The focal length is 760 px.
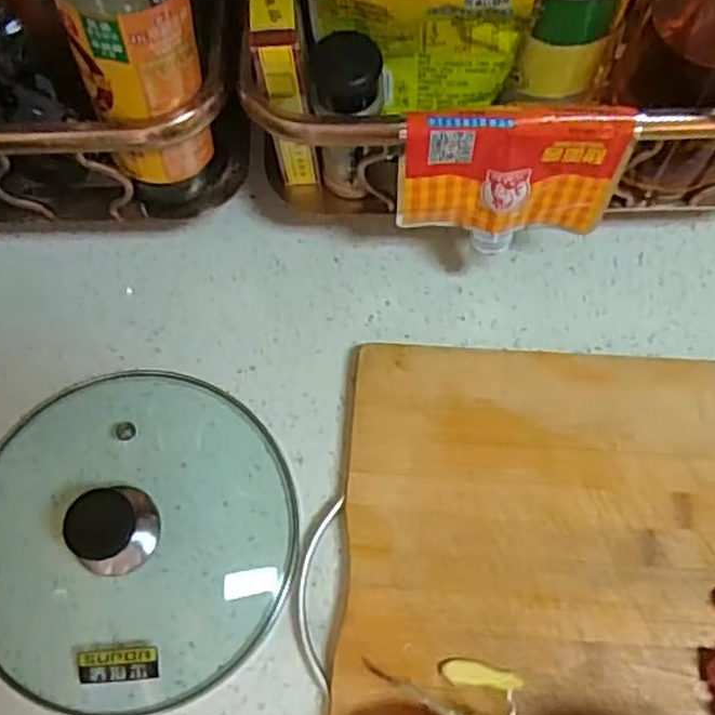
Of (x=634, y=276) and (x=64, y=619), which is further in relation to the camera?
(x=634, y=276)

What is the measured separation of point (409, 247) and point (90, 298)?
0.22 meters

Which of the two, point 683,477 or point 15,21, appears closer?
point 15,21

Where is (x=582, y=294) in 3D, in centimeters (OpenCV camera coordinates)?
(15.1, -4.2, 50.9)

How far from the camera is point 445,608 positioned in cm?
43.3

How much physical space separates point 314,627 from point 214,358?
18.2 centimetres

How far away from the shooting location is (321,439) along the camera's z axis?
485mm

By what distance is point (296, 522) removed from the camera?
0.47 m

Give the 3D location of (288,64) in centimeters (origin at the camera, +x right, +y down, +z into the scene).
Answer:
(-3.5, -14.7, 38.5)

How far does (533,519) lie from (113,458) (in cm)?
26.5

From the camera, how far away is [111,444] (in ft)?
1.61

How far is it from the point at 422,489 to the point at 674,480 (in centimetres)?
15.0

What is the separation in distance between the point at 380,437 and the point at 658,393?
173mm

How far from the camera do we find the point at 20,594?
459mm

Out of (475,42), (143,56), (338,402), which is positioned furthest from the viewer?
(338,402)

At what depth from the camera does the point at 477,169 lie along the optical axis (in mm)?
414

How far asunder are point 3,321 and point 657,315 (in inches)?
17.33

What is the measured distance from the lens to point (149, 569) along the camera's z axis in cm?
46.2

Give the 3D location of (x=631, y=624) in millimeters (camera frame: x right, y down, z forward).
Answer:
(155, 151, 427)

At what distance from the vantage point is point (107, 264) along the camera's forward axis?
0.53 meters

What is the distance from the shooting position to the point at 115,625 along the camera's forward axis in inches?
17.82

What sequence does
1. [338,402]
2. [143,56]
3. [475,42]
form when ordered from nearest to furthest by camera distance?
1. [143,56]
2. [475,42]
3. [338,402]
